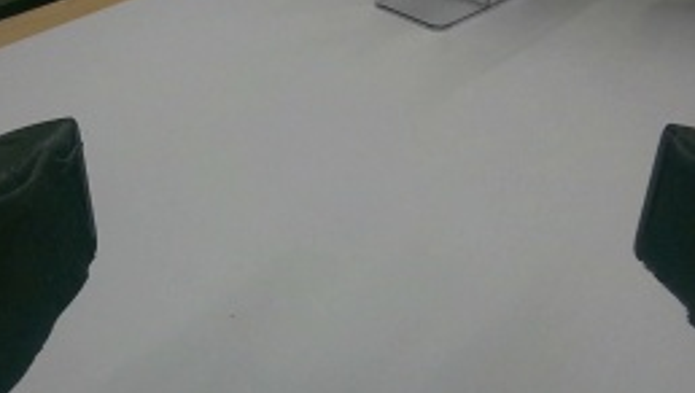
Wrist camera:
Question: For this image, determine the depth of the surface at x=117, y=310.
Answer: It's roughly 19.7 cm from the lens.

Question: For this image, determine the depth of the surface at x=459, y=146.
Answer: It's roughly 25.8 cm from the lens.

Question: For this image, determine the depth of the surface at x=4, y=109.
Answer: It's roughly 29.9 cm from the lens.

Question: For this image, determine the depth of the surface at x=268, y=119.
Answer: It's roughly 28.1 cm from the lens.

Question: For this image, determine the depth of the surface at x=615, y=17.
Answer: It's roughly 34.5 cm from the lens.

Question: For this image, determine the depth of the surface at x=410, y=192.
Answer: It's roughly 23.7 cm from the lens.

